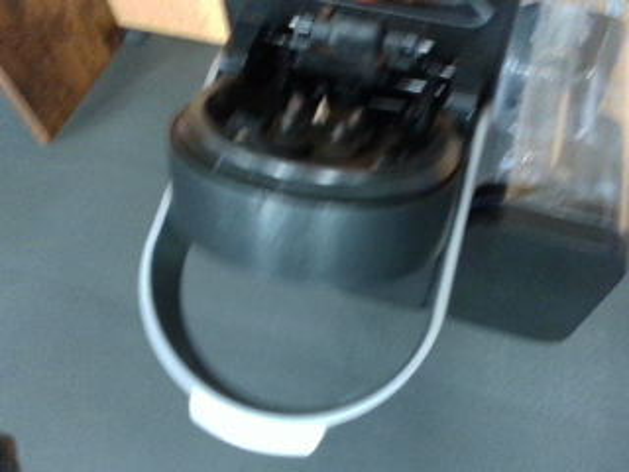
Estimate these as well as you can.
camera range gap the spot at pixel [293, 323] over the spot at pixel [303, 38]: 0.23 m
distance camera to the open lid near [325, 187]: 0.18 m
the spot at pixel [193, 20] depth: 0.65 m
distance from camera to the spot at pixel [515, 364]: 0.47 m
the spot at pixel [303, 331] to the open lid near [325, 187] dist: 0.31 m
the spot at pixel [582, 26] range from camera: 0.38 m
